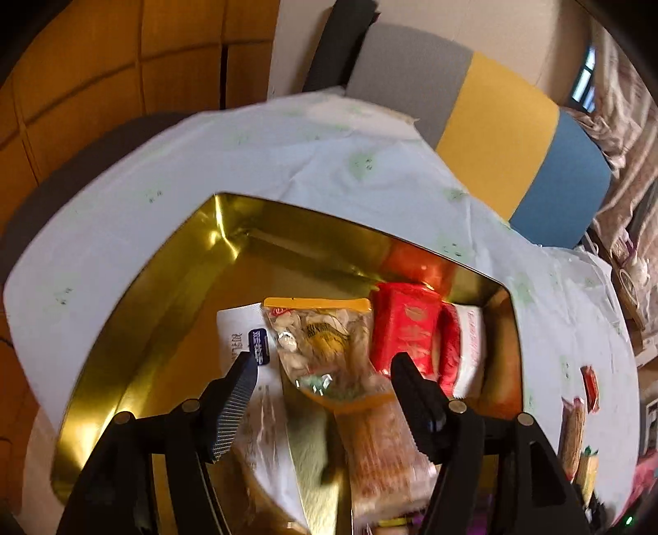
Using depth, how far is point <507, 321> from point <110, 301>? 350 millimeters
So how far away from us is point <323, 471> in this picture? 131 millimeters
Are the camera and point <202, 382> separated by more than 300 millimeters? nope
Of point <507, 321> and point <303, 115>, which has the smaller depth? point <507, 321>
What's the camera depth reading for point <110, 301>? 169 millimeters
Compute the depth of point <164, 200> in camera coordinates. 246 millimeters
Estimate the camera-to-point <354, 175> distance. 311 millimeters
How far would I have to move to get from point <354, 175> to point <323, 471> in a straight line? 324 millimeters
